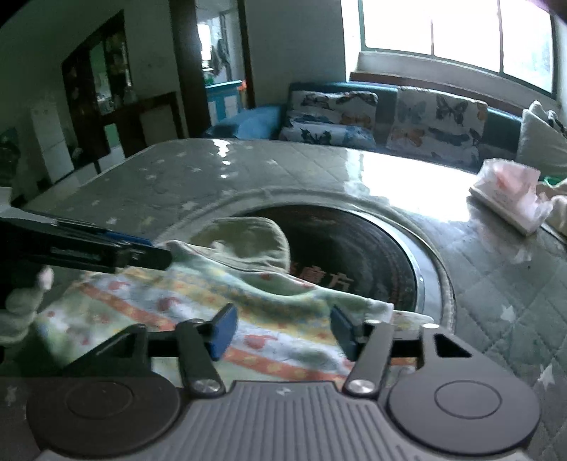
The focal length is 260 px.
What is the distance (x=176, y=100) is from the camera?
7.358 feet

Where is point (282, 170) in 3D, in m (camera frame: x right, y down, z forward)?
(-0.002, -0.122, 0.414)

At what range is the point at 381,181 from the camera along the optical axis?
0.359 m

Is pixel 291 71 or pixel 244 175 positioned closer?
pixel 244 175

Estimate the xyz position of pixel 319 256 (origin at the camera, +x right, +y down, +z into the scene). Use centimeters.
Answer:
(3.4, 1.0, 24.9)

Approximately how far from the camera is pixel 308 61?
62.93 inches

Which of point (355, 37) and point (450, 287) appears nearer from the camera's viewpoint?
point (450, 287)

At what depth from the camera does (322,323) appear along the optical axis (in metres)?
0.177

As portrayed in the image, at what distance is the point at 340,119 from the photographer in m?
1.533

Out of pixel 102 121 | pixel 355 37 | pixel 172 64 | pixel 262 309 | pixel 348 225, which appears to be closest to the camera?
pixel 262 309

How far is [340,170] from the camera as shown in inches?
15.59

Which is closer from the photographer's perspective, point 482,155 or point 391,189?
point 391,189

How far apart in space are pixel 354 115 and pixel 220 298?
1.653 meters

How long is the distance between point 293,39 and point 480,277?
6.724ft

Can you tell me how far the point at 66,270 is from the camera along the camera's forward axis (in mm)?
252

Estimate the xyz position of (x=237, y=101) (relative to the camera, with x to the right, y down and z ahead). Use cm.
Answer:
(-63.8, -202.6, 326.9)

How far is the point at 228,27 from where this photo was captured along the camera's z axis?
2991 millimetres

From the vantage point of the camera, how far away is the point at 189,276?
20.9 cm

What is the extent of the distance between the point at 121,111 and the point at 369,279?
304.4 cm

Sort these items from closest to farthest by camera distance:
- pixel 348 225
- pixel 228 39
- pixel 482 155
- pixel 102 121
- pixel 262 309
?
1. pixel 262 309
2. pixel 348 225
3. pixel 482 155
4. pixel 102 121
5. pixel 228 39

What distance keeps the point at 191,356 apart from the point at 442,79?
257.7cm

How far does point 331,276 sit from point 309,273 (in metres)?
0.020

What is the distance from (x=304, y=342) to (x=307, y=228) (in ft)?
0.473
